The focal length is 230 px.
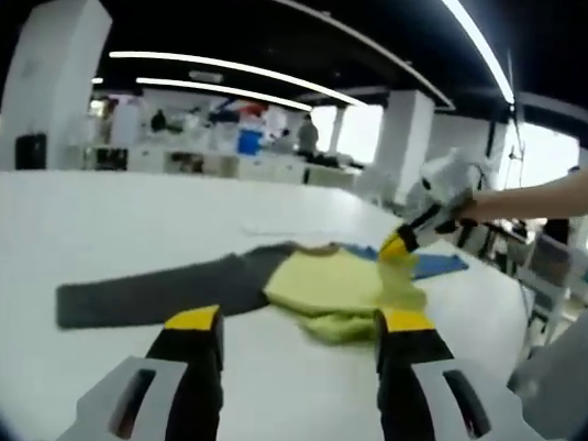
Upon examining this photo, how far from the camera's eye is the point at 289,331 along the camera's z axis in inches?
11.00

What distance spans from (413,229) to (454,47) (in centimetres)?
349.6

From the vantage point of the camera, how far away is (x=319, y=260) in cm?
47.4

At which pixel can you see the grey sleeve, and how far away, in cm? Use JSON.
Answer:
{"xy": [156, 289], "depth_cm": 28.4}

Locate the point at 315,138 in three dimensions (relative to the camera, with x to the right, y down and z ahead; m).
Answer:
(0.445, -1.670, 4.525)

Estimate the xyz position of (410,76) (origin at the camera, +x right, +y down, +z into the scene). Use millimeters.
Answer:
(2109, -2585, 3247)

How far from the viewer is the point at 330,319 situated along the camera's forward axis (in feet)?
0.954

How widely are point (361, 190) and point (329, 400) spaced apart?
9.193 ft

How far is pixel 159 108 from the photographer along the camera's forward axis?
4.785 meters

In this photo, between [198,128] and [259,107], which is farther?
[259,107]

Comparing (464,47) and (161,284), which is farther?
(464,47)

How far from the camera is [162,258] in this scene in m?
0.360

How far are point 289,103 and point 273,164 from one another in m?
4.183

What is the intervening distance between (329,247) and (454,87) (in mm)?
4543

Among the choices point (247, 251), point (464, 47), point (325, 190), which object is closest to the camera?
point (247, 251)

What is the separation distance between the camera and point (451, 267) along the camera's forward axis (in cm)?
54.1

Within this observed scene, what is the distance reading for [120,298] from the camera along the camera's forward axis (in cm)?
24.0

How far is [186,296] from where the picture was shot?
29.2 centimetres
